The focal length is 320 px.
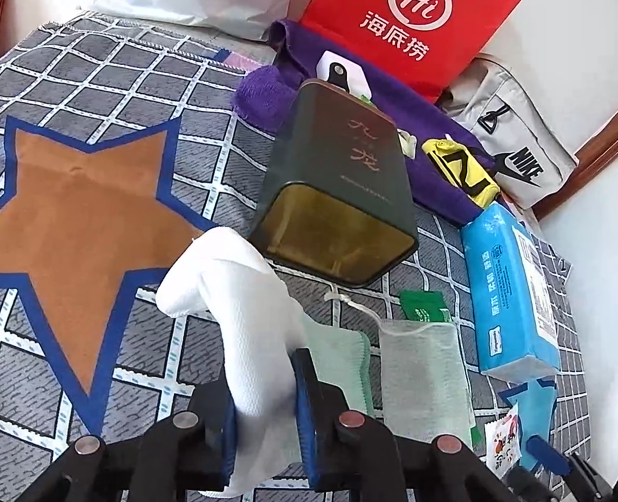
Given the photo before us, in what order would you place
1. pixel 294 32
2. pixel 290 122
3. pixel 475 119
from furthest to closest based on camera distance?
pixel 475 119 > pixel 294 32 > pixel 290 122

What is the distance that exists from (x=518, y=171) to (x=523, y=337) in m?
0.40

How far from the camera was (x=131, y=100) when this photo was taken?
194mm

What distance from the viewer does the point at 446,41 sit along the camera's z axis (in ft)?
1.11

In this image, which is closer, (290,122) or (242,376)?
(242,376)

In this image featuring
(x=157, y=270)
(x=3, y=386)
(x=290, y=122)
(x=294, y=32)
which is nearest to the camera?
(x=3, y=386)

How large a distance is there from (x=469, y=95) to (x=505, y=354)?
15.76 inches

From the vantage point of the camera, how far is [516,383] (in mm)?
254

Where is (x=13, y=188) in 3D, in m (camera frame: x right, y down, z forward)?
(-0.160, -0.040, 0.119)

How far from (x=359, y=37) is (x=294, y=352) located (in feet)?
1.34

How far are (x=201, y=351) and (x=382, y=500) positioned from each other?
109mm

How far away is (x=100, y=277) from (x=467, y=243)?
317mm

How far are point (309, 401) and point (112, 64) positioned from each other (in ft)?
0.95

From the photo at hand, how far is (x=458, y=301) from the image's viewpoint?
0.851 ft

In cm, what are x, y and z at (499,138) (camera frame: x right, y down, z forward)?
(31.6, -18.7, 43.8)

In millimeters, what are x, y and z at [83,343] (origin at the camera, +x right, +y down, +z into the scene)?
(-96, 39, 109)

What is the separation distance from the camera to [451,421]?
18.1cm

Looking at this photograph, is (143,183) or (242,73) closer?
(143,183)

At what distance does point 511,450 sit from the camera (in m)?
0.21

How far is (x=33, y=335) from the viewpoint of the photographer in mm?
98

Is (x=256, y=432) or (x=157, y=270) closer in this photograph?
(x=256, y=432)

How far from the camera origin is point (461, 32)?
1.062 feet

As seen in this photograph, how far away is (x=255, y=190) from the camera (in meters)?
0.20
